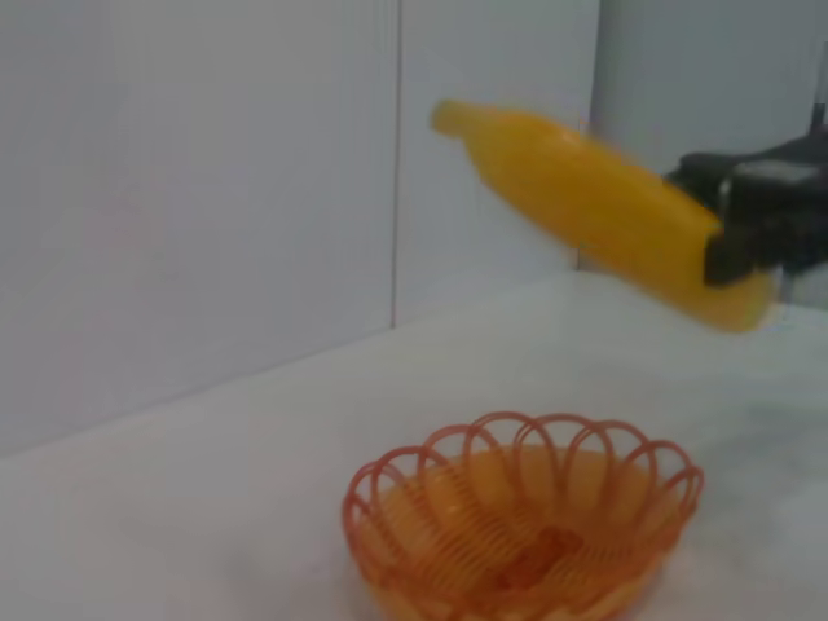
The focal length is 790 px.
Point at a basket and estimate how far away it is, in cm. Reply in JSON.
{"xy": [533, 527], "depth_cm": 38.1}
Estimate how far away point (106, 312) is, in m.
0.479
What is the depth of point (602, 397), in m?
0.565
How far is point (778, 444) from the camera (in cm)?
49.8
